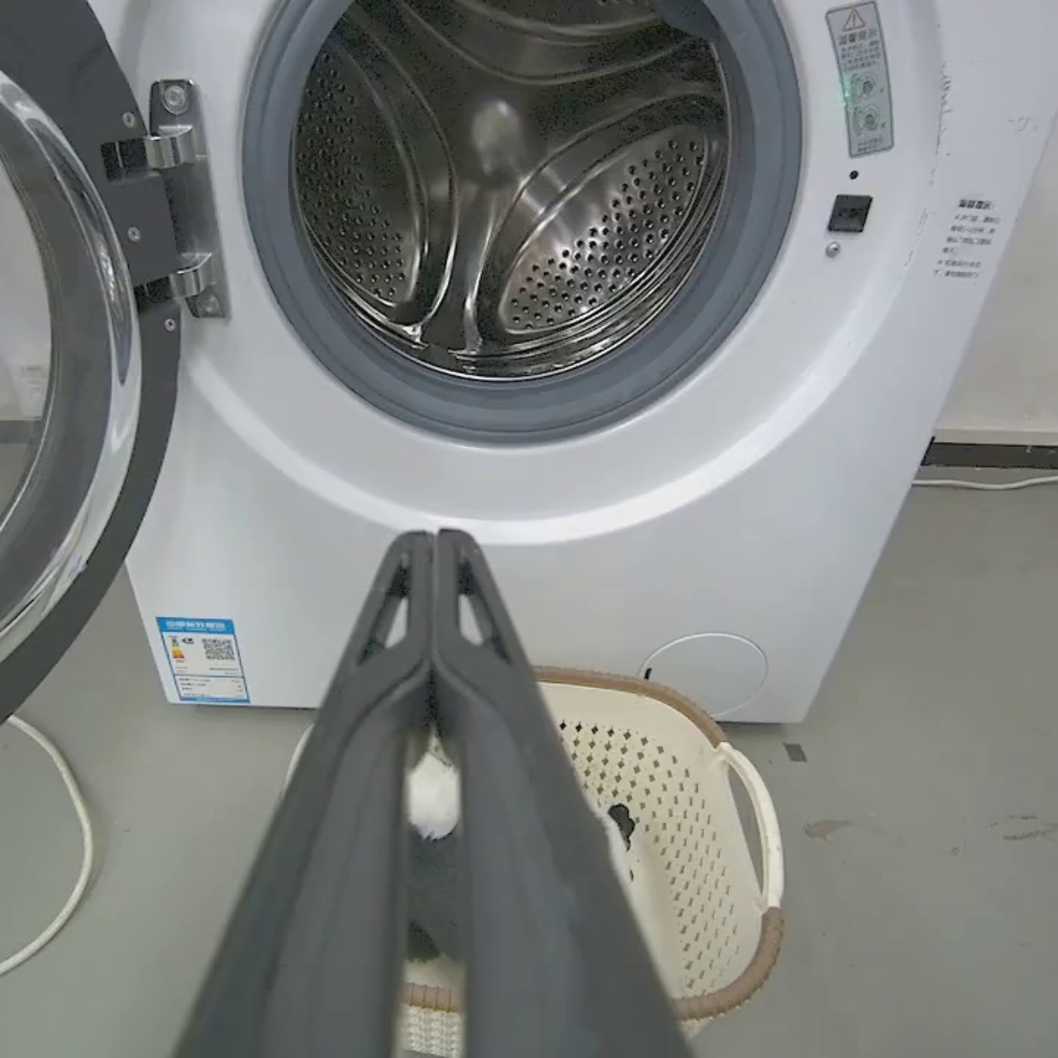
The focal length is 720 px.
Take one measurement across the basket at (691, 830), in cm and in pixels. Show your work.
Real size ≈ 22.6 cm
Edges: (628, 678), (757, 989)
Apparent size = √((757 - 628)² + (989 - 678)²) = 337 px
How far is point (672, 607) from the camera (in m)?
0.599
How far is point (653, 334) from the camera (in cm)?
50.4
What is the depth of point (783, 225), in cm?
44.5
